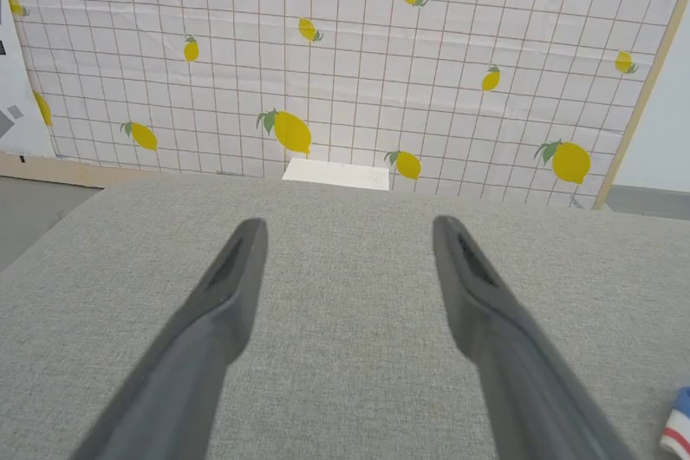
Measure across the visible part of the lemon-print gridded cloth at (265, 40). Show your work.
Physical size ≈ 115.0 cm
Opposite edges: (16, 18), (648, 74)
Apparent size = √((648 − 16)² + (74 − 18)²) = 634 px
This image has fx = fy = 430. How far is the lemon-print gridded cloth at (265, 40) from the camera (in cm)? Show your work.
Distance = focal length × physical size ÷ apparent size = 430 × 115.0 ÷ 634 = 78.0 cm
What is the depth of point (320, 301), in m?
0.26
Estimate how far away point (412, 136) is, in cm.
82.9
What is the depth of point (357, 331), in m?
0.24
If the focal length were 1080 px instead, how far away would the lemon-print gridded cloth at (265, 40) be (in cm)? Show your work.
Distance = focal length × physical size ÷ apparent size = 1080 × 115.0 ÷ 634 = 195.9 cm
